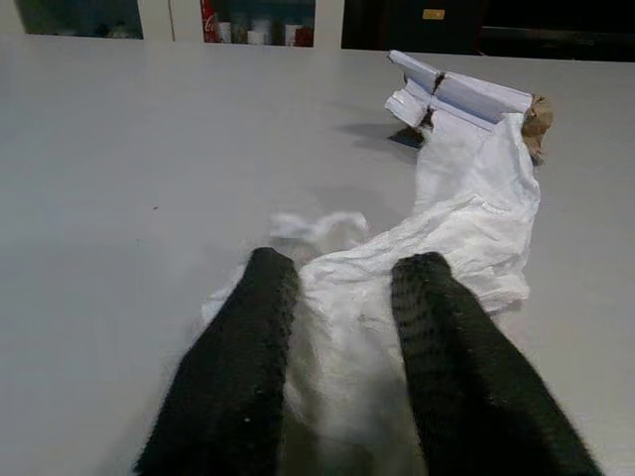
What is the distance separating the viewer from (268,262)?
0.095m

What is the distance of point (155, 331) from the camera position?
0.341ft

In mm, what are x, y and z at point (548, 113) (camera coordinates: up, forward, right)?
(65, 219, 126)

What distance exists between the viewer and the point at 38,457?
0.078 m

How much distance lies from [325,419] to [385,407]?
0.013 metres

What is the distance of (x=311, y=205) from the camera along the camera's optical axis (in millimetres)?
156

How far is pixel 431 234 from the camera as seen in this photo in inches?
4.84

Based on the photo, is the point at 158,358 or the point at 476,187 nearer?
the point at 158,358

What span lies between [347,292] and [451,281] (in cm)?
2.9

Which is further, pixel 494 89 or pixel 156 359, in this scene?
pixel 494 89

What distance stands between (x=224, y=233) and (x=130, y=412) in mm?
66

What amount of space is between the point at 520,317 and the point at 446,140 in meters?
0.114

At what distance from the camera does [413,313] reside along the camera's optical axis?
0.088 meters

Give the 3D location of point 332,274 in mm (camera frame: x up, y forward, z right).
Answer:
(-11, 111, 4)

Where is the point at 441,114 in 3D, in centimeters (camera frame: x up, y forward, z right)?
(6.4, 21.7, 6.6)

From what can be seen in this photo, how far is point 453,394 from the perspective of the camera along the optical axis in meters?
0.064

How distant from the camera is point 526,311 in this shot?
0.384 ft

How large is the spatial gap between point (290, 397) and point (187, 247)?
0.219 feet

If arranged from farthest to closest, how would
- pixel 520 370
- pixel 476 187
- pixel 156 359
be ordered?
pixel 476 187
pixel 156 359
pixel 520 370

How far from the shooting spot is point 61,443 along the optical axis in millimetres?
81

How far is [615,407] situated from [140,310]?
12.4 centimetres

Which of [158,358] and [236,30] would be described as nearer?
[158,358]

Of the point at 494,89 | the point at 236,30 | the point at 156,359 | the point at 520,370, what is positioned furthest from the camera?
the point at 236,30
